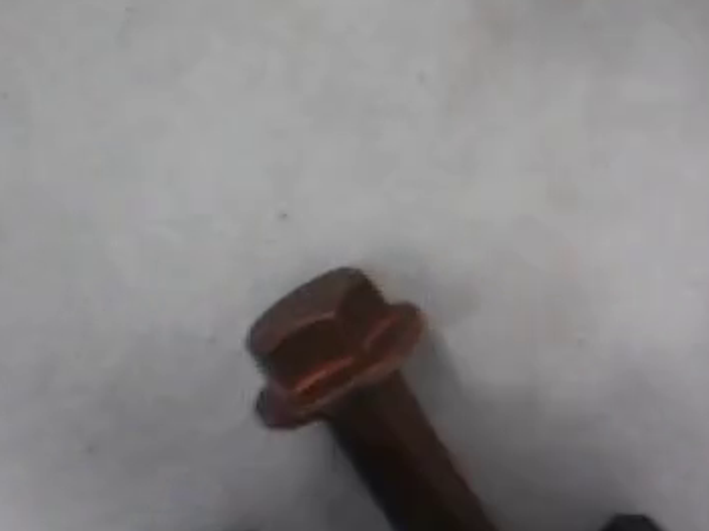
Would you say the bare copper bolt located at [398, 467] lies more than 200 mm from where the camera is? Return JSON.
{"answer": false}
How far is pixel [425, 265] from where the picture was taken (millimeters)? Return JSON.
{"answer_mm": 109}
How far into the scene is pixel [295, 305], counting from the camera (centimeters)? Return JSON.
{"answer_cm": 10.4}
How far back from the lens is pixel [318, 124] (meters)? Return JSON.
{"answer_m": 0.106}
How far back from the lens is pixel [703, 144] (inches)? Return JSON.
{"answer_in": 4.1}
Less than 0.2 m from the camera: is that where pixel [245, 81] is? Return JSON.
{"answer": true}
